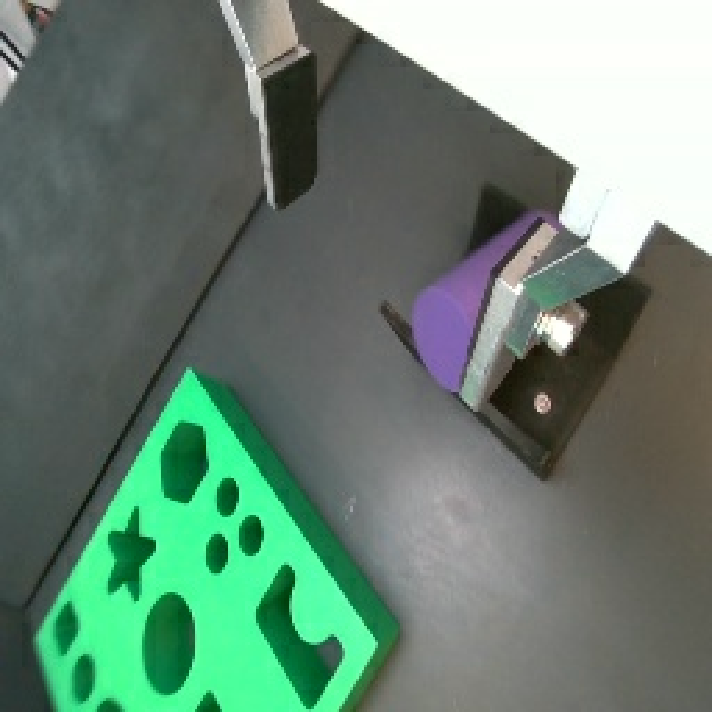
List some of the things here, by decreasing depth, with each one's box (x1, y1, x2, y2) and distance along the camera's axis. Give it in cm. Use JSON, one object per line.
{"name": "green shape sorting board", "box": [36, 370, 398, 712], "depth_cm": 32.1}
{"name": "black plastic holder", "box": [381, 186, 651, 478], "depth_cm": 29.0}
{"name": "purple cylinder", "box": [412, 211, 559, 392], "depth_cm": 24.0}

